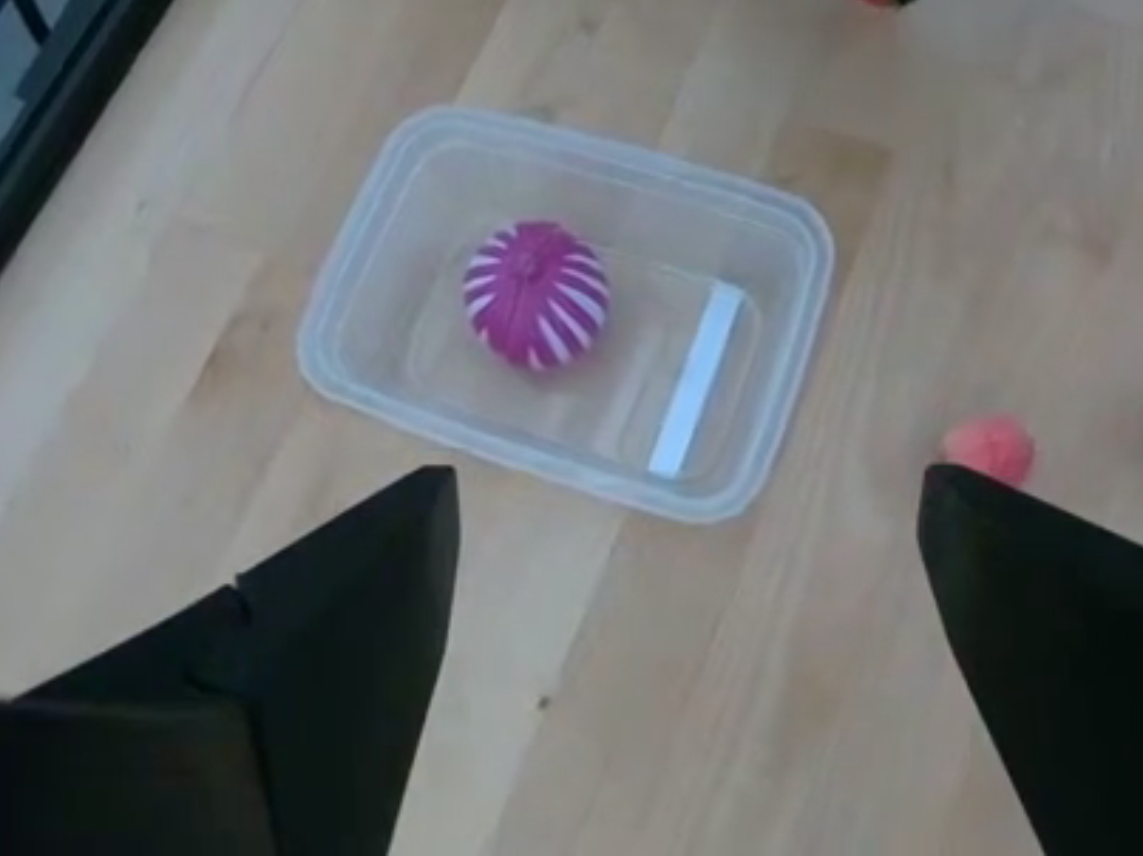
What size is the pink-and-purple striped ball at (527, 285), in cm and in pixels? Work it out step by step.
Actual size ≈ 5.5 cm
Endpoints: (485, 243), (589, 347)
Apparent size = √((589 - 485)² + (347 - 243)²) = 147 px
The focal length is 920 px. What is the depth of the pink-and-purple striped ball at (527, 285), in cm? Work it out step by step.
Distance = focal length × actual size / apparent size = 920 × 5.5 / 147 = 34.4 cm
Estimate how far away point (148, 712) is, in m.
0.052
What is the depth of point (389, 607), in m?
0.081
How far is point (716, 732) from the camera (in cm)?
32.2
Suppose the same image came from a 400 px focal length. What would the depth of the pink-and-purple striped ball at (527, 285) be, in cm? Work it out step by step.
Distance = focal length × actual size / apparent size = 400 × 5.5 / 147 = 15.0 cm
